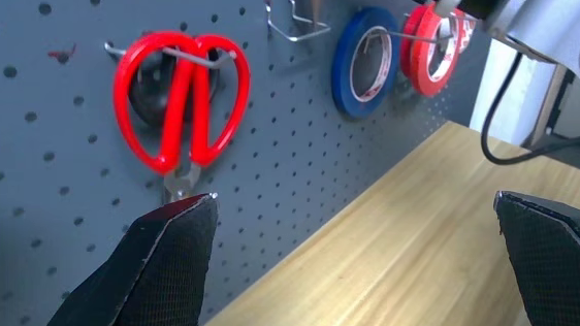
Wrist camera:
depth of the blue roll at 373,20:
38.5 cm
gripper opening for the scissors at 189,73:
8.3 cm
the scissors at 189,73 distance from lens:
22.1 cm
